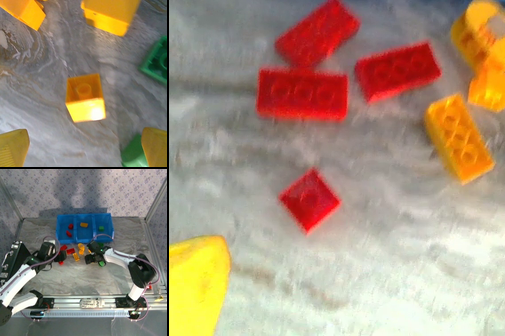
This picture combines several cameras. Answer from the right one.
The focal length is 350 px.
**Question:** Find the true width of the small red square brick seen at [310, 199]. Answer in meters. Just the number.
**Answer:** 0.030

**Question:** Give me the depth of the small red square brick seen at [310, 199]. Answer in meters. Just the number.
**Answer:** 0.236

